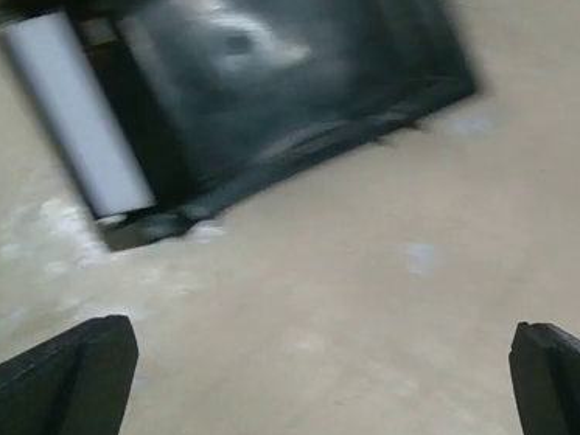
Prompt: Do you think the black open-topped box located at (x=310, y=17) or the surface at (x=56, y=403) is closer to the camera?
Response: the surface at (x=56, y=403)

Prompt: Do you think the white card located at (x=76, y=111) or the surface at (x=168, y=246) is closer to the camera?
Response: the white card located at (x=76, y=111)

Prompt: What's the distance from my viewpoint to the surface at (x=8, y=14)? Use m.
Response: 0.278 metres

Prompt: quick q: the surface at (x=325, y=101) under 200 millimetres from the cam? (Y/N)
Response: N

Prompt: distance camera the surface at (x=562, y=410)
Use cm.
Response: 11.0 centimetres

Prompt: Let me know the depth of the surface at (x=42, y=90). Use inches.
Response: 11.2 inches

